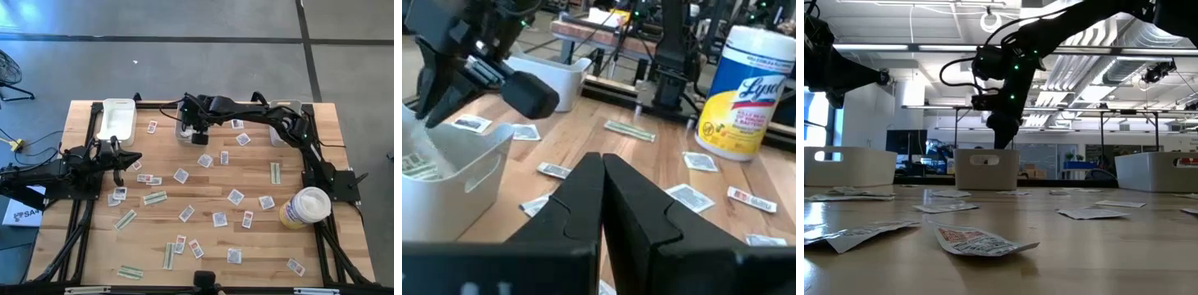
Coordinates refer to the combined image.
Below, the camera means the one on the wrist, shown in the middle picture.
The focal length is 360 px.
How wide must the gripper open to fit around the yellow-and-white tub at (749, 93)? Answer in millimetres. 105 millimetres.
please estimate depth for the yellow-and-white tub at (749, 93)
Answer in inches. 22.7 inches.
